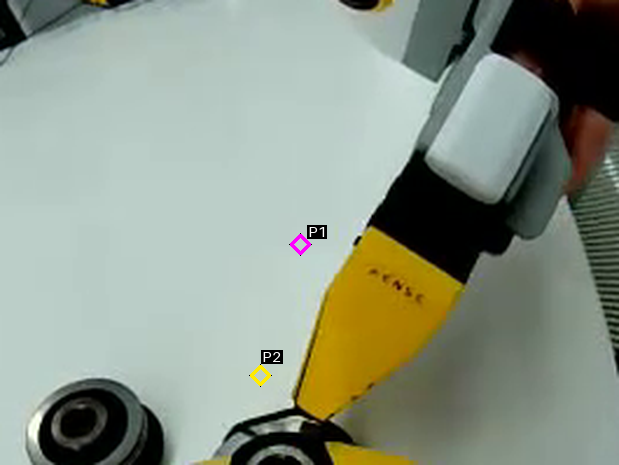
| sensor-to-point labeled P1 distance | 23.7 centimetres |
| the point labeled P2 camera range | 17.3 centimetres |
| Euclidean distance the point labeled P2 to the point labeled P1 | 8.0 centimetres |
